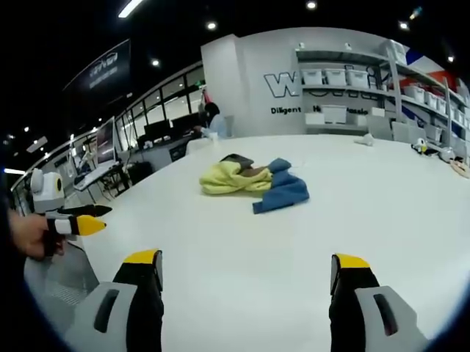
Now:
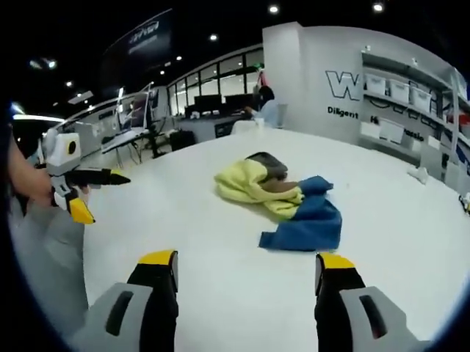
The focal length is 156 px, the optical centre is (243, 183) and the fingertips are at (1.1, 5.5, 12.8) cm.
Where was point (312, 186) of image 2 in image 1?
[277, 165]
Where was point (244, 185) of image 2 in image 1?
[226, 180]
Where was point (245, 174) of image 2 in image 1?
[224, 172]
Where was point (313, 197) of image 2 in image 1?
[279, 173]
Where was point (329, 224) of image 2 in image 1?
[297, 185]
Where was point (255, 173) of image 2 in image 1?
[232, 168]
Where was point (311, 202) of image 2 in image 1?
[278, 176]
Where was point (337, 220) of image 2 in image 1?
[302, 182]
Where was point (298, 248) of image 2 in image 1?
[282, 205]
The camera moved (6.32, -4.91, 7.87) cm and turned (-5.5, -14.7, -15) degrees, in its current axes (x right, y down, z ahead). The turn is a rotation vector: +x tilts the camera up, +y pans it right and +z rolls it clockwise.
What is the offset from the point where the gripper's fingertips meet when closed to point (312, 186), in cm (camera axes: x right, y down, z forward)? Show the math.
In image 1: (277, 165)
Lens distortion: small
Corrected for the turn = (277, 165) rotated by (5.5, 14.7, 15) degrees = (329, 163)
Parallax in y = 163 - 186 = -23 px
Pixels from centre = 163 - 183 = -20 px
Depth = (focal length * move down - pixels from centre * move ahead) / parallax = (156 * (-4.91) - (-20) * 7.87) / (-23) = (-765.96 - (-157.4)) / (-23) = -608.56 / (-23) = 26.5 cm
Right of the camera ~ 12.7 cm
Down from the camera ~ 0.6 cm
Offset = (right, down, depth) - fingertips = (12.7, 0.6, 26.5) - (1.1, 5.5, 12.8) = (11.6, -4.9, 13.7) cm
Would the fingertips close on that exact spot? no
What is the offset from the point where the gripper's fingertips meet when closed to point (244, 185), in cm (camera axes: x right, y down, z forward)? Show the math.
In image 1: (226, 180)
Lens distortion: small
Corrected for the turn = (226, 180) rotated by (5.5, 14.7, 15) degrees = (269, 166)
Parallax in x = 269 - 244 = 25 px
Pixels from centre = 269 - 243 = 26 px
Depth = (focal length * move right - pixels from centre * move ahead) / parallax = (156 * 6.32 - 26 * 7.87) / 25 = (985.92 - 204.62) / 25 = 781.3 / 25 = 31.3 cm
Right of the camera = (x - centre x) * depth / focal length = (244 - 243) * 31.3 / 156 = 0.2 cm
Down from the camera = (y - centre y) * depth / focal length = (185 - 183) * 31.3 / 156 = 0.4 cm
Offset = (right, down, depth) - fingertips = (0.2, 0.4, 31.3) - (1.1, 5.5, 12.8) = (-0.9, -5.1, 18.5) cm
Would the fingertips close on that exact spot? no
